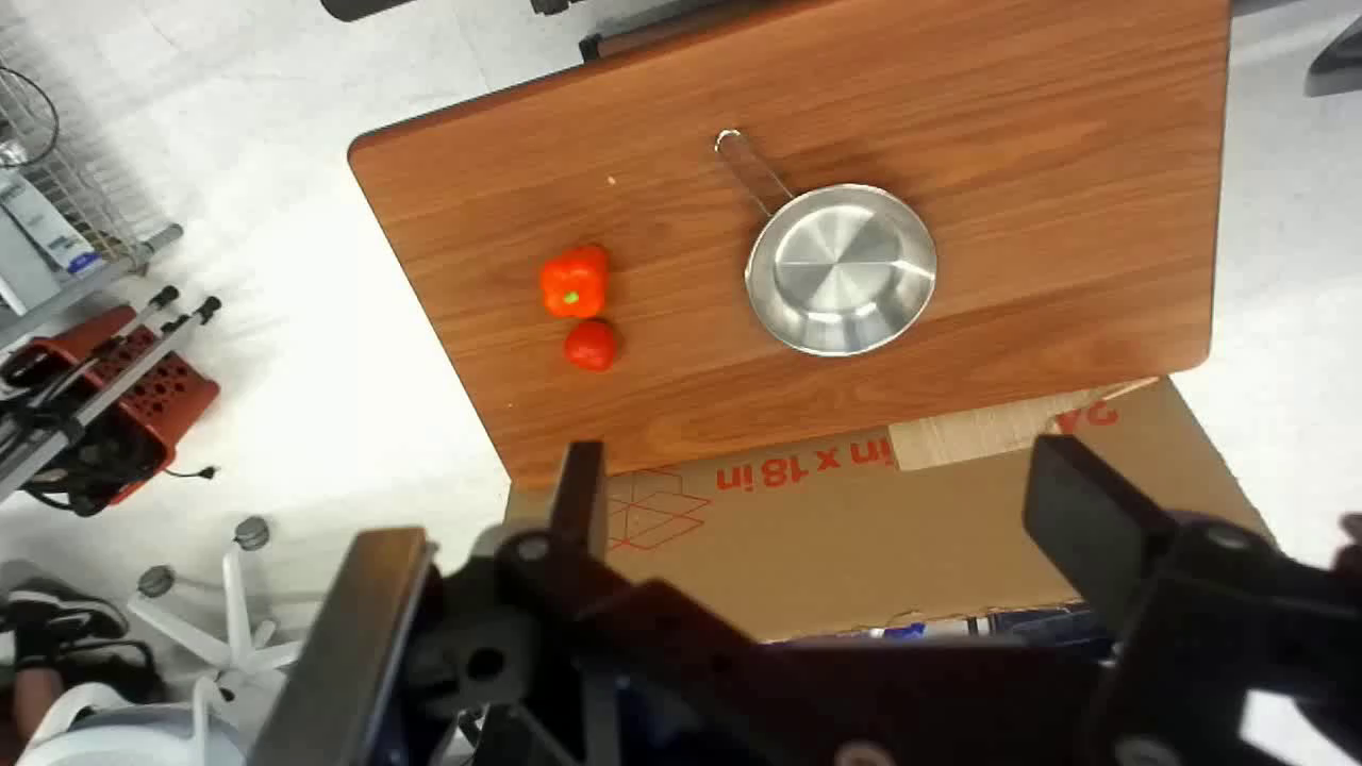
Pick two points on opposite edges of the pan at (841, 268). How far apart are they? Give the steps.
Real size ≈ 12.1 cm
Edge pixels: (775, 337), (836, 185)
Size in the image = √((836 - 775)² + (337 - 185)²) = 164 px
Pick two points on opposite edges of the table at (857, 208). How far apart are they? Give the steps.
Real size ≈ 59.5 cm
Edge pixels: (413, 288), (1222, 144)
Size in the image = √((1222 - 413)² + (288 - 144)²) = 822 px
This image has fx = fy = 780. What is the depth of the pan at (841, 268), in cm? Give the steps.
Distance from the camera = focal length · real size / size in the image = 780 · 12.1 / 164 = 57.5 cm
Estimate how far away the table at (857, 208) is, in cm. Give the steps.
Distance from the camera = focal length · real size / size in the image = 780 · 59.5 / 822 = 56.5 cm
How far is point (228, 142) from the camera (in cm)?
132.3
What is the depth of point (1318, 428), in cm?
153.9
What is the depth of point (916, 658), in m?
0.094
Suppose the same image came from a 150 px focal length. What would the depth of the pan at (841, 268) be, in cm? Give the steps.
Distance from the camera = focal length · real size / size in the image = 150 · 12.1 / 164 = 11.1 cm
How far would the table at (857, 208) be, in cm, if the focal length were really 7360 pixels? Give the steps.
Distance from the camera = focal length · real size / size in the image = 7360 · 59.5 / 822 = 532.7 cm
